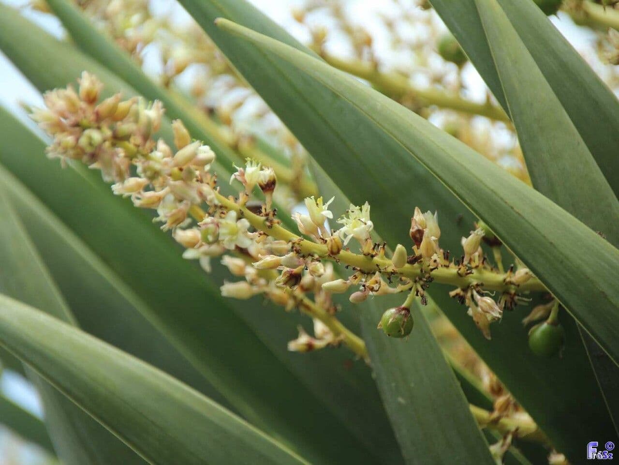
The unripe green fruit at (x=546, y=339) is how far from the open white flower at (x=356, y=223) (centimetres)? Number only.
5.9
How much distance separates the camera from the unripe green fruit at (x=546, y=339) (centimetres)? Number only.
25.7
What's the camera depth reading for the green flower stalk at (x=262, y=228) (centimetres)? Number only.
24.7
